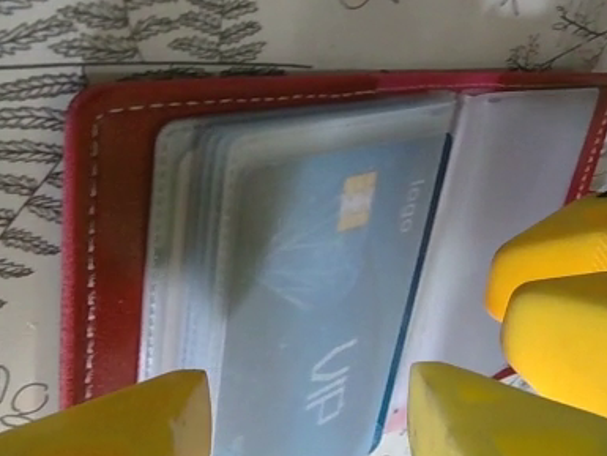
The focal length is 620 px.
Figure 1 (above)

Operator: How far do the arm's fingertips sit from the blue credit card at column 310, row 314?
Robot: Approximately 2.4 cm.
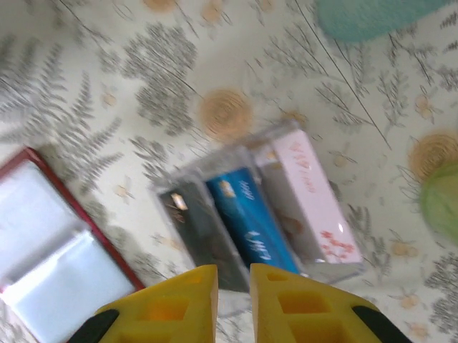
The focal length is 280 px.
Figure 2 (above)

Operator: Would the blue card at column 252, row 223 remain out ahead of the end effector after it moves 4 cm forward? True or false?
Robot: True.
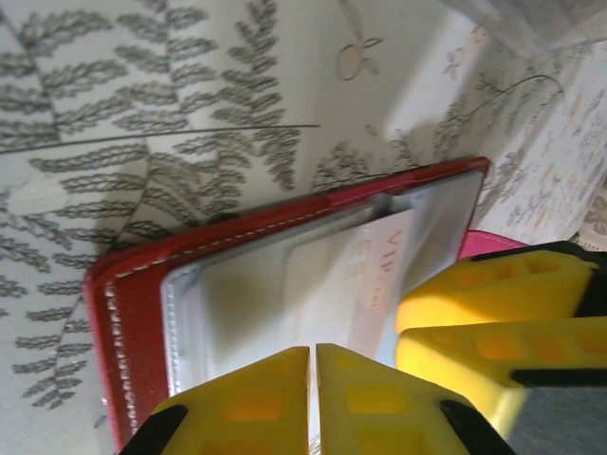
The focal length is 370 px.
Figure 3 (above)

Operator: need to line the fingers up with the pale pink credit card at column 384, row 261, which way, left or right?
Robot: Right.
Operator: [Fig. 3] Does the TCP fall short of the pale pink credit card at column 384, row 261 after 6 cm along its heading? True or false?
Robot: False.
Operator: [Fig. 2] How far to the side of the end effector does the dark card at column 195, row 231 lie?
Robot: Left: 2.6 cm.
